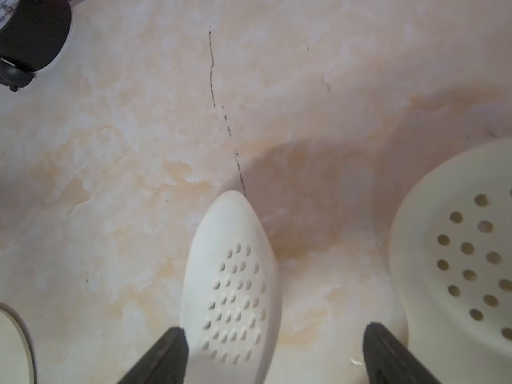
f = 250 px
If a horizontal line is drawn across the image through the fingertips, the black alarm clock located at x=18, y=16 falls above it.
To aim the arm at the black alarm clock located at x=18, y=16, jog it 24.0 cm left and 12.9 cm up.
